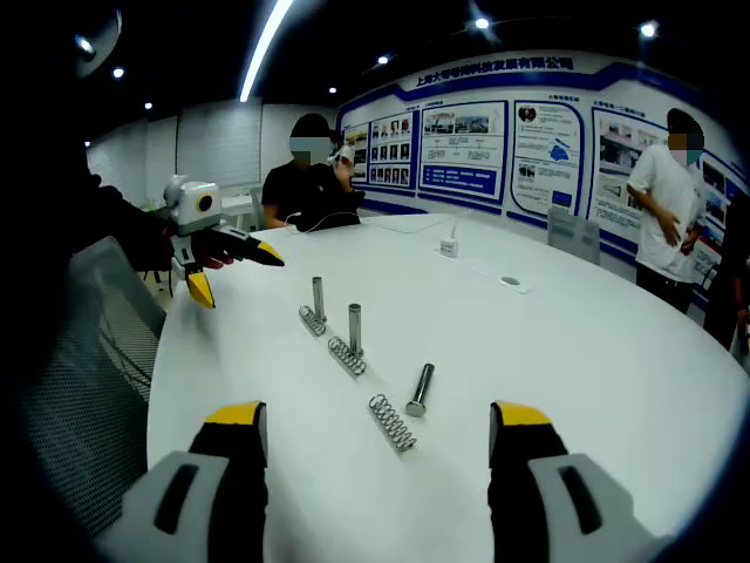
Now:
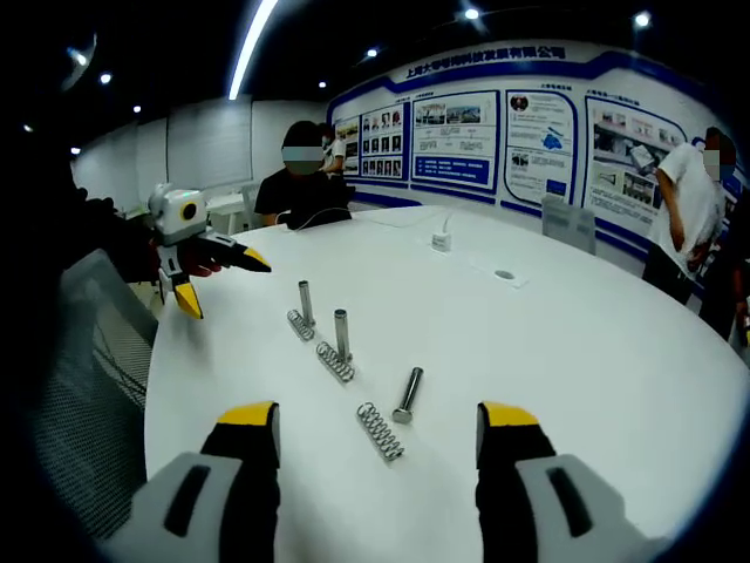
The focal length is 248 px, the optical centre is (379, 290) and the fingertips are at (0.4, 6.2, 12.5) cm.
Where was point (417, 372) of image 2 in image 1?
[429, 368]
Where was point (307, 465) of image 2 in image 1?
[315, 457]
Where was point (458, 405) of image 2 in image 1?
[469, 401]
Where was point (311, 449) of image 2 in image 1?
[319, 442]
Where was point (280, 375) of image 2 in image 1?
[290, 369]
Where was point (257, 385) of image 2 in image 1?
[265, 377]
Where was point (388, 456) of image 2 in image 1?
[400, 447]
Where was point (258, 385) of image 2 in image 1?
[266, 377]
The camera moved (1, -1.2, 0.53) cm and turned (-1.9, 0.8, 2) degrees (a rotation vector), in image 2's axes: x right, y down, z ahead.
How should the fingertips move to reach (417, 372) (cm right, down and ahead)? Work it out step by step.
Match in image 1: (429, 368)
Lens distortion: small
With the camera's turn undone = (429, 368) rotated by (1.9, -0.8, -2) degrees = (427, 357)
Disparity in y = 357 - 372 = -15 px
Pixels from centre = 357 - 290 = 67 px
Depth = (focal length · move down - pixels from centre · move ahead) / disparity = (248 · (-1.2) - 67 · 0.53) / (-15) = (-297.6 - 35.51) / (-15) = -333.11 / (-15) = 22.2 cm
Right of the camera ≈ 3.6 cm
Down from the camera ≈ 7.7 cm
From the fingertips = (right, down, depth) - fingertips = (3.6, 7.7, 22.2) - (0.4, 6.2, 12.5) = (3.2, 1.5, 9.7) cm
Would closing now pinch that exact spot? no
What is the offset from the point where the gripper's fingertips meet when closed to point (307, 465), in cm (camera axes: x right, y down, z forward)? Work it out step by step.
Match in image 1: (315, 457)
Lens distortion: too large to triangulate
Estimated depth ≈ 14.2 cm
Right of the camera ≈ -5.2 cm
Down from the camera ≈ 12.6 cm
From the fingertips = (right, down, depth) - fingertips = (-5.2, 12.6, 14.2) - (0.4, 6.2, 12.5) = (-5.6, 6.4, 1.7) cm
Would closing now pinch that exact spot? no
